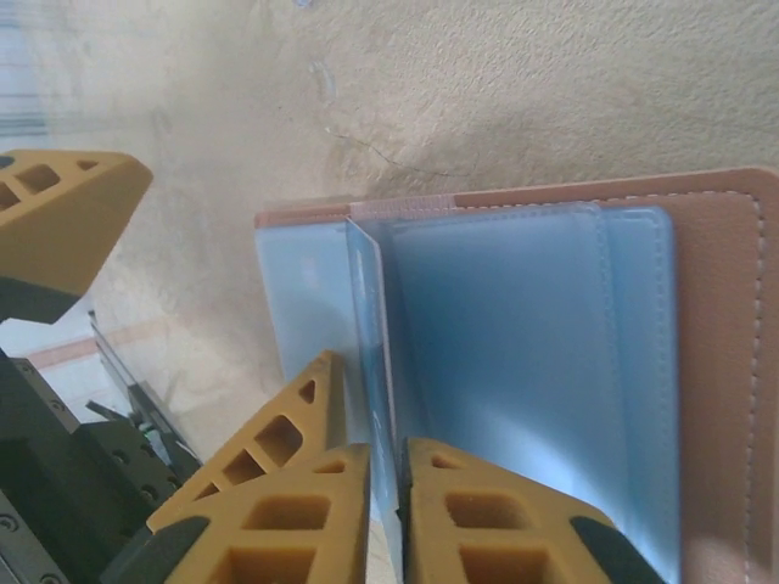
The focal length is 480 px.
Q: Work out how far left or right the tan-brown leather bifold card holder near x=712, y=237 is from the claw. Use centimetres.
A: right 5.0
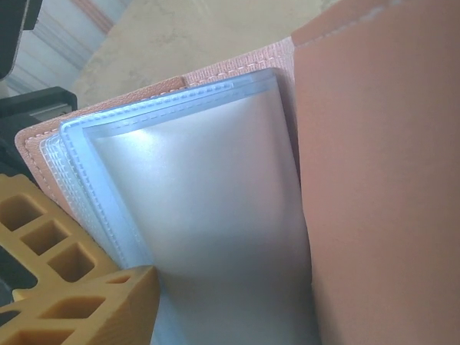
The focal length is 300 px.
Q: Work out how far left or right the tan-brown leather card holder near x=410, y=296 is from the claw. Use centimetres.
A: right 2.8
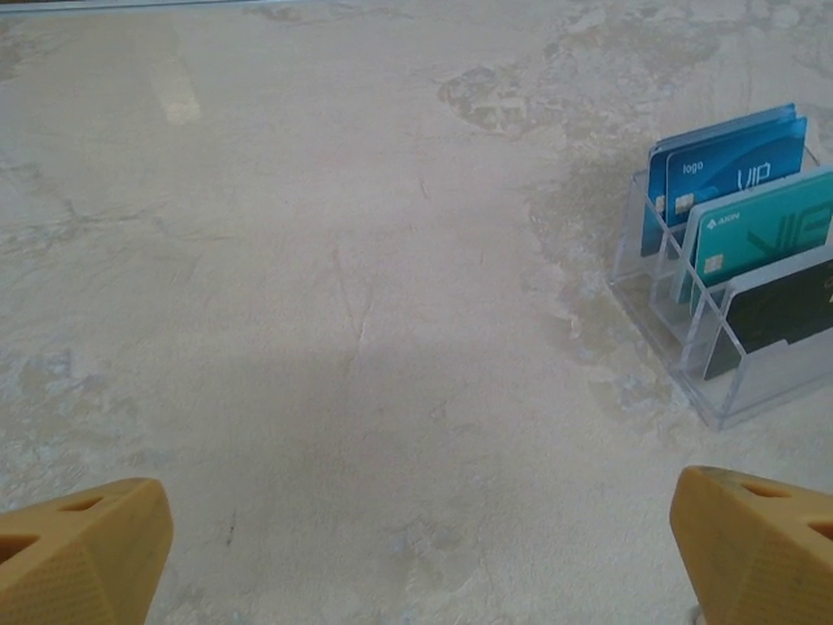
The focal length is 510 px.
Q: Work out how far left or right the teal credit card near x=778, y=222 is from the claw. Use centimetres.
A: right 17.9
